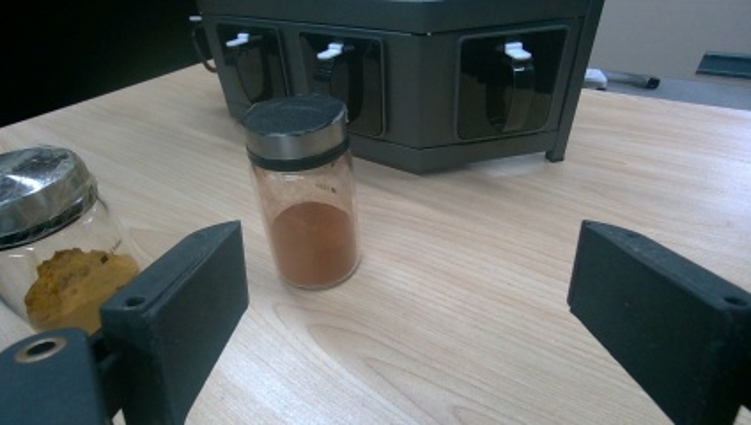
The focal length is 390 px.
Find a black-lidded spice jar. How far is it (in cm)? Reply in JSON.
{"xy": [303, 190], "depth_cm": 23.6}
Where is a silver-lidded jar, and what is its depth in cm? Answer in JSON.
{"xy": [54, 234], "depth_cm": 19.5}
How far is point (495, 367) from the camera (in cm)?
22.8
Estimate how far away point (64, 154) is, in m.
0.208
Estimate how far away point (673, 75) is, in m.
1.298
